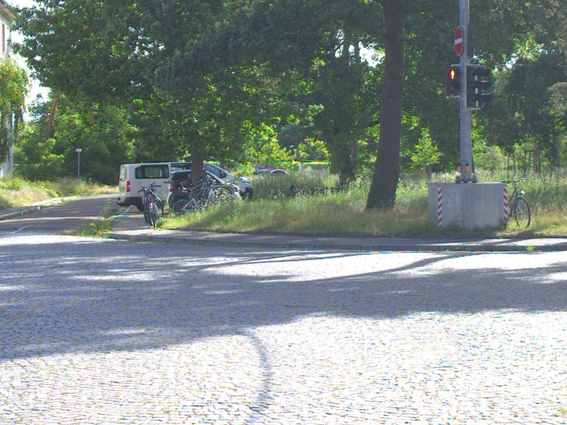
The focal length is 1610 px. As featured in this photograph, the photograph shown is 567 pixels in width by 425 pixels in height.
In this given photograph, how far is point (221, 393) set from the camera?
10.8m

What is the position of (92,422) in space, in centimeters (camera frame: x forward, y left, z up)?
(956, 114, -124)

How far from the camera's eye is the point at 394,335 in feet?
47.8

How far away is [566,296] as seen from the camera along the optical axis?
1888 cm

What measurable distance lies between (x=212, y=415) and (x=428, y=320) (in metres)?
6.40

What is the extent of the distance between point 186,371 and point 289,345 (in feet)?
6.36

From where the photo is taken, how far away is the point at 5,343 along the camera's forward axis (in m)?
14.0

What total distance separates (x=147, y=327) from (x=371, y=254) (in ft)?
39.7

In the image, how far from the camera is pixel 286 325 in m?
15.4

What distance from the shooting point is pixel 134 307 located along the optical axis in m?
17.5

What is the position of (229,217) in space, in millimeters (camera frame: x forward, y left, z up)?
(38850, 1311, -117)

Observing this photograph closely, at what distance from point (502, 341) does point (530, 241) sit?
667 inches

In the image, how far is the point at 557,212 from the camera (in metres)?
38.6

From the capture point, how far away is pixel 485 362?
41.6ft

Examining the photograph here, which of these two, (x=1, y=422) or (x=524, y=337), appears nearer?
(x=1, y=422)

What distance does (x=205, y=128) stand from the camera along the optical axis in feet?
171

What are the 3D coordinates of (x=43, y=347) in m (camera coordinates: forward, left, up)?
(13.55, 2.02, -1.13)

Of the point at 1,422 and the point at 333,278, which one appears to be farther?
the point at 333,278

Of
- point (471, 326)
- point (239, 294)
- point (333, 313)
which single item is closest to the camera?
point (471, 326)

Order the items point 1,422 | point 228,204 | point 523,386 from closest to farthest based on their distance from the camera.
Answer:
point 1,422
point 523,386
point 228,204

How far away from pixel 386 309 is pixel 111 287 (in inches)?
183

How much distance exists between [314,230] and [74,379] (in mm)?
23130

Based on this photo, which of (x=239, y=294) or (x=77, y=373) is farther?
(x=239, y=294)
